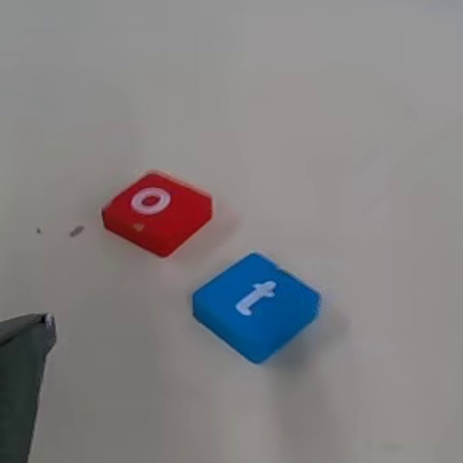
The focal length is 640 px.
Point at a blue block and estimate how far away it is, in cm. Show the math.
Pixel: (254, 306)
Edges: (217, 275), (294, 335)
Apparent size = sqrt((294 - 217)**2 + (335 - 275)**2) = 98 px
True size ~ 3.4 cm
Depth = focal length * true size / apparent size = 640 * 3.4 / 98 = 22.2 cm
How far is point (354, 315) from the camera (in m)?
0.217
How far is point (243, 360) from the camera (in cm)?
20.5
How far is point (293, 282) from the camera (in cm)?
21.4
